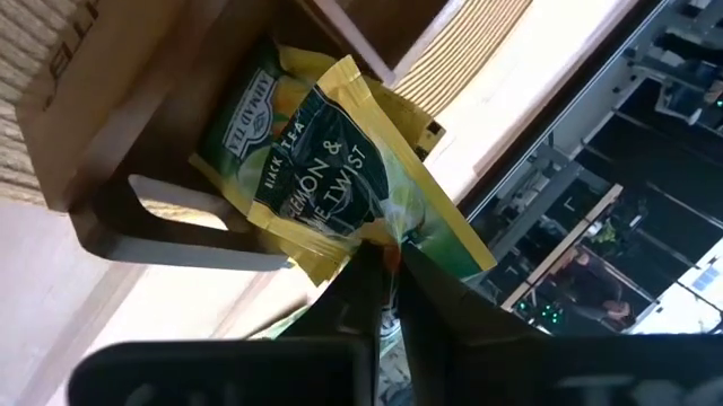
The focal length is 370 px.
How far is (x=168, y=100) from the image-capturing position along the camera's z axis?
0.435 feet

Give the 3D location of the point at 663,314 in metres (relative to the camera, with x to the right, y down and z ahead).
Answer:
(2.135, 0.787, 2.551)

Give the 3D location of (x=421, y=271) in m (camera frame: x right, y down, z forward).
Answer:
(0.014, 0.016, 0.085)

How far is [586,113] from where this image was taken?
3.082 metres

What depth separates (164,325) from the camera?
22.6 centimetres

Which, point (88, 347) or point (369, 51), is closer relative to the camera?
point (369, 51)

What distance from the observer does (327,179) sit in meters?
0.102

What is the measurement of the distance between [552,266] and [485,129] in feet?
8.929

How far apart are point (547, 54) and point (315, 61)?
11.62 inches

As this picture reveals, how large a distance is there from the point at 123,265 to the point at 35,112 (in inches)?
3.78

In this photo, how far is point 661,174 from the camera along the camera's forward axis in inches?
106.91

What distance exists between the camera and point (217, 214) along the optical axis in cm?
14.0

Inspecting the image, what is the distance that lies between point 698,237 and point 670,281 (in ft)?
1.185

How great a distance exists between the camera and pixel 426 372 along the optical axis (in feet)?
0.252

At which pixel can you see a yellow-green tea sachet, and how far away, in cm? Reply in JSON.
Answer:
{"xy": [340, 169], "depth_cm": 10.1}

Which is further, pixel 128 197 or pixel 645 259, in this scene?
pixel 645 259

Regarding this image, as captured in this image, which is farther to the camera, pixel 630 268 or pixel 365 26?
pixel 630 268

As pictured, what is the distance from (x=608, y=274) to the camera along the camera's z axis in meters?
2.666
